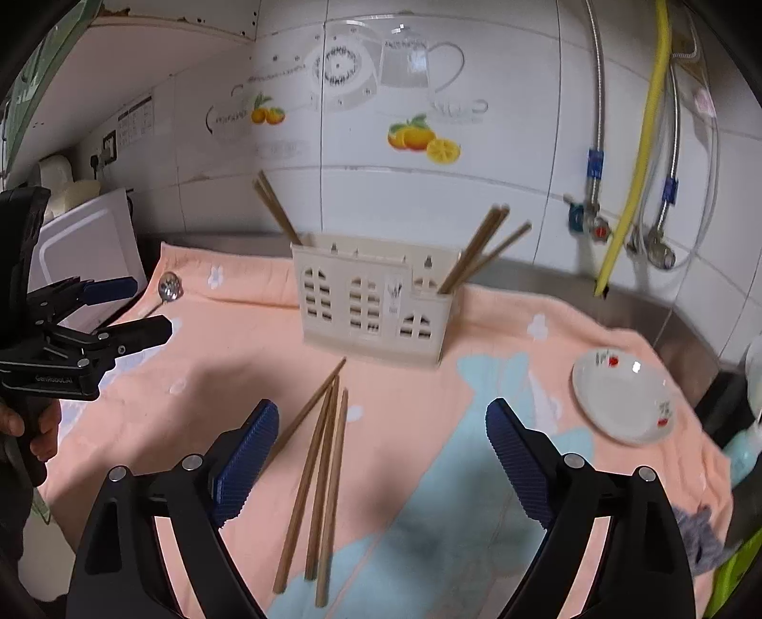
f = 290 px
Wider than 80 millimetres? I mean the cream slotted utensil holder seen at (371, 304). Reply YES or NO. YES
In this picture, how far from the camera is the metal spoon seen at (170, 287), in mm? 483 millimetres
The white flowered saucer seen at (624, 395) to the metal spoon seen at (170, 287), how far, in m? 0.818 metres
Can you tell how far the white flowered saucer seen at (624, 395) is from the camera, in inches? 12.0 inches
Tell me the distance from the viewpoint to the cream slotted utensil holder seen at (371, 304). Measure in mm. 333 millimetres
